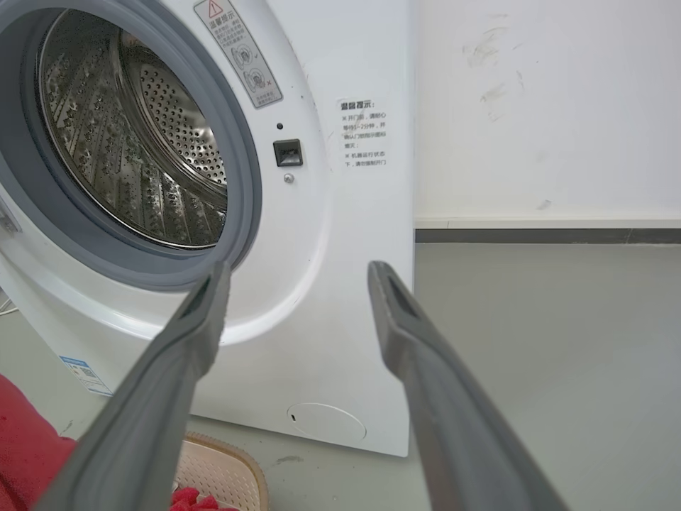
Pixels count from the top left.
hey which is further back, the spot at 625,76 or the spot at 106,421
Answer: the spot at 625,76
Along the viewing direction, how far away is the spot at 70,86 (cm)?
Answer: ~43.0 centimetres
So how far away from us is the spot at 397,407 in this picture (cm)?
Answer: ~44.4 centimetres
Taking the spot at 126,345 as the reference, how far behind it is the spot at 588,385 in depth (cm)?
Answer: ~13.1 centimetres
is the spot at 374,430 closer than 40 centimetres to the camera
(yes/no)
Answer: no
